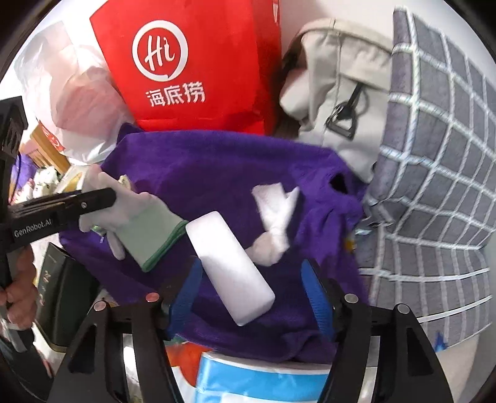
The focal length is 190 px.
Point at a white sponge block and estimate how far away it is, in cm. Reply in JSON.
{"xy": [247, 295], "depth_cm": 11.6}
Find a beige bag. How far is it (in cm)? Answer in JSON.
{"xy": [338, 59], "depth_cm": 12.4}
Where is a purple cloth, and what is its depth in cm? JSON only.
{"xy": [200, 172], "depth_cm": 23.3}
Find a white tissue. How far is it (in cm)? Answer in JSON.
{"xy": [276, 205], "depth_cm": 19.1}
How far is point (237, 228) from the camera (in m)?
0.188
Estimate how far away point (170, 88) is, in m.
0.186
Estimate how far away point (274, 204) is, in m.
0.192
